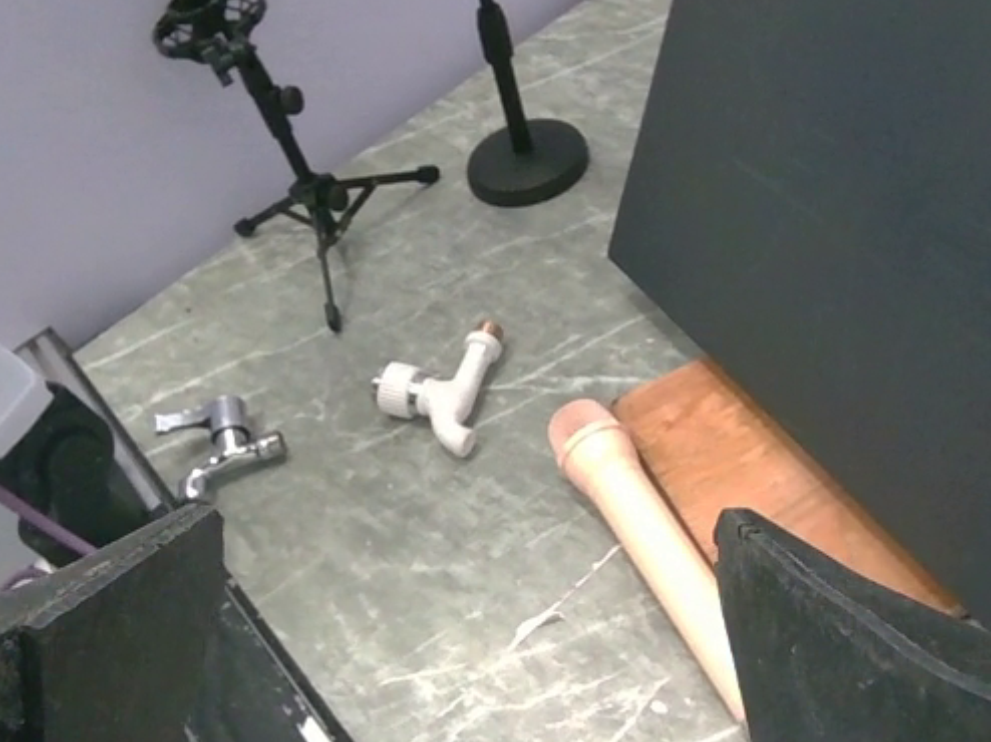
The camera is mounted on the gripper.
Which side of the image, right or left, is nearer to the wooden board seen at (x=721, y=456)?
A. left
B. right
B. right
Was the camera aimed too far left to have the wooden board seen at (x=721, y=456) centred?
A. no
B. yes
B. yes
